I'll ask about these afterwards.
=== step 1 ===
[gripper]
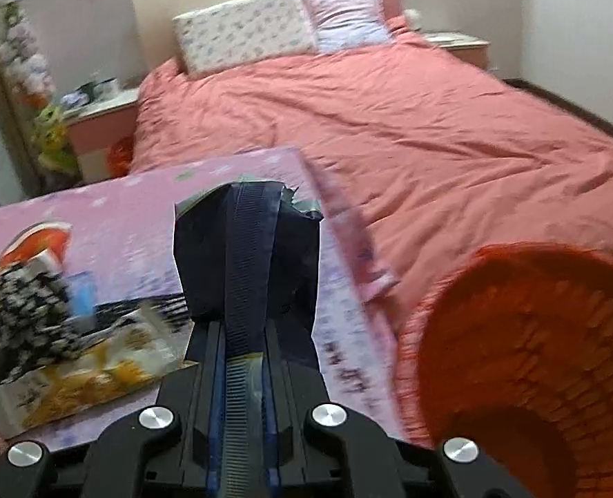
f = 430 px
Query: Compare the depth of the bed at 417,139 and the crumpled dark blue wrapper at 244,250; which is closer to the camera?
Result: crumpled dark blue wrapper
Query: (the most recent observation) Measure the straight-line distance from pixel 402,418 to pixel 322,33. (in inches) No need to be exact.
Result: 83
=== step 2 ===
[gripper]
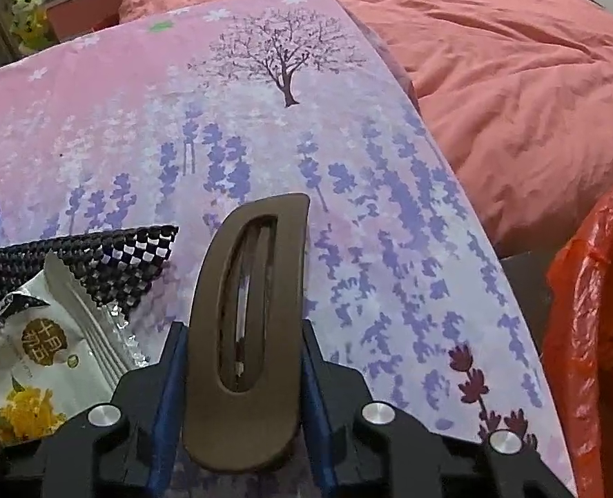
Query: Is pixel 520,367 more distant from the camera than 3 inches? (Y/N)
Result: Y
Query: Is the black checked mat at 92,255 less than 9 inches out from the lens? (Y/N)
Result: Y
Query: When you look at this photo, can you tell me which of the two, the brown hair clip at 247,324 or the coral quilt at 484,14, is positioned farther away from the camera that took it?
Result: coral quilt
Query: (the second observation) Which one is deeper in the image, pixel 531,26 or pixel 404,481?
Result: pixel 531,26
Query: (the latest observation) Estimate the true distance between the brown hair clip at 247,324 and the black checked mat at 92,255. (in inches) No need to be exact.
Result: 3
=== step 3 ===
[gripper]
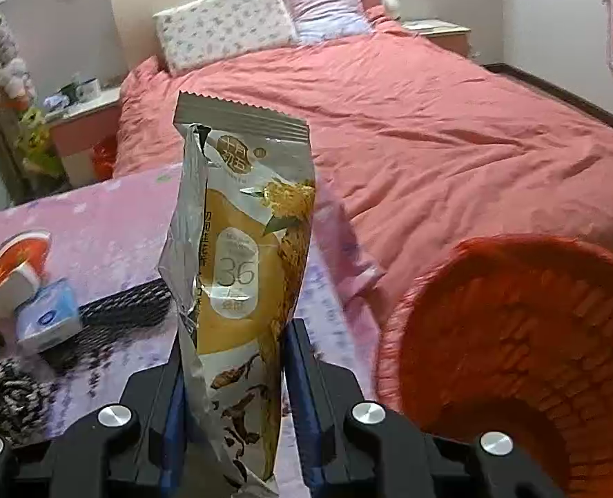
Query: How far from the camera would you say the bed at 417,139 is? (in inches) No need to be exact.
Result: 42
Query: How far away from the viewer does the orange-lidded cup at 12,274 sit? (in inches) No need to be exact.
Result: 11
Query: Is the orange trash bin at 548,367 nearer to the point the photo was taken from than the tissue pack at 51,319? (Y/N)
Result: N
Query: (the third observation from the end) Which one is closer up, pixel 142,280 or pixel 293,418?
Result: pixel 293,418
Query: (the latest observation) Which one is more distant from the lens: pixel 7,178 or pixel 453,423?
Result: pixel 7,178
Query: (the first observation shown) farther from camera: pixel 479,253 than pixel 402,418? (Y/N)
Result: Y
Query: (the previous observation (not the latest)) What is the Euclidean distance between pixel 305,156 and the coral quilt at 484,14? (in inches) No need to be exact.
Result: 36
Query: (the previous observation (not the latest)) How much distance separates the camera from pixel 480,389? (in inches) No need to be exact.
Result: 5
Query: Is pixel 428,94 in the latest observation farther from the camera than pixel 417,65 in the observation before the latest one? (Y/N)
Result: Y
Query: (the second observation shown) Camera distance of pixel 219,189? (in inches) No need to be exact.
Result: 7
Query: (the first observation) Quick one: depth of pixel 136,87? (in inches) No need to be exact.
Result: 80
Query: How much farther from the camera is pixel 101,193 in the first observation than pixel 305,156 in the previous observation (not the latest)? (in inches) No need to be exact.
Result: 12
